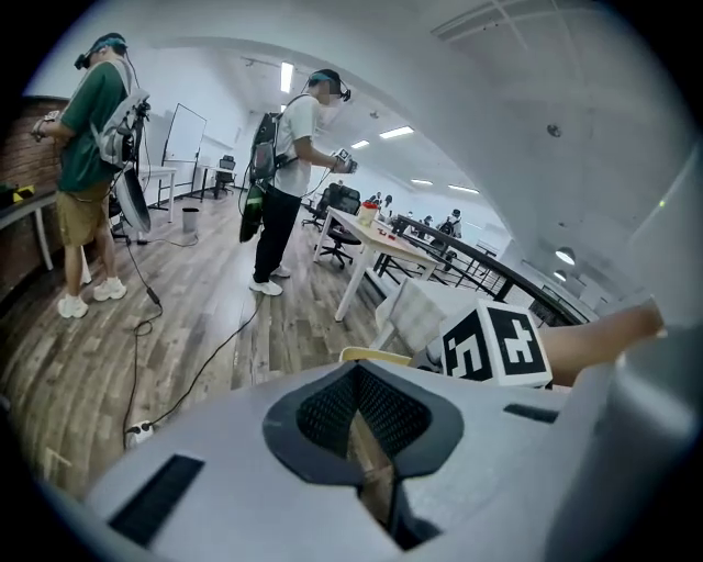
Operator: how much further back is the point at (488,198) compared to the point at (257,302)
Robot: Roughly 1.49 m.
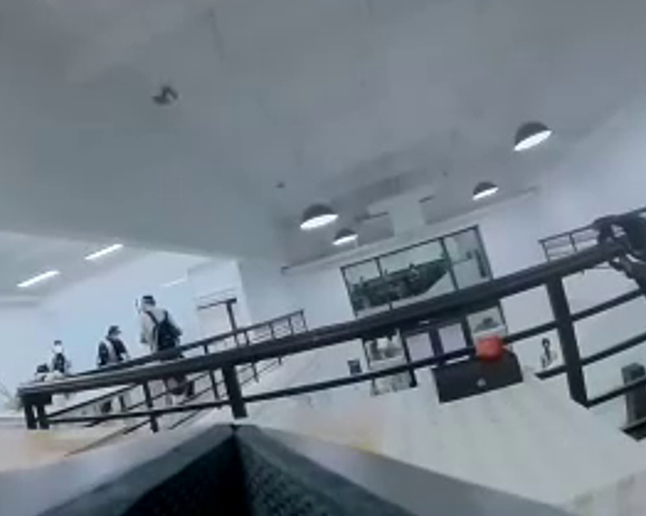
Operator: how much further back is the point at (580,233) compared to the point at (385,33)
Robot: Roughly 2.73 m.
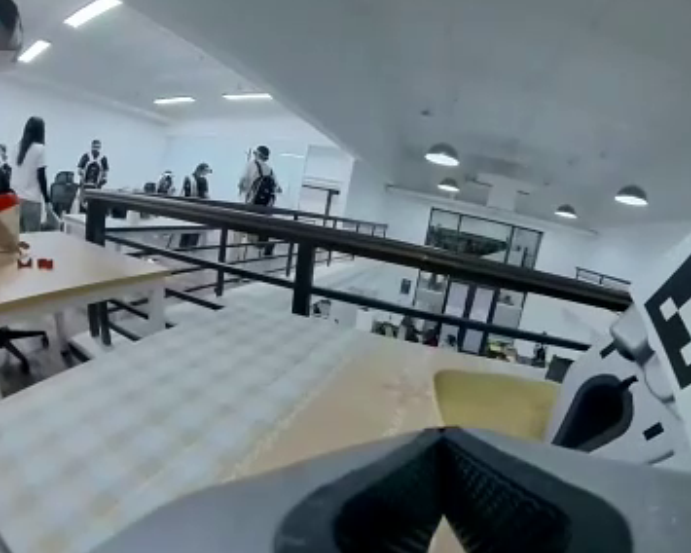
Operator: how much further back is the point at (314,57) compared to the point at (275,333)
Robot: Roughly 2.25 m.
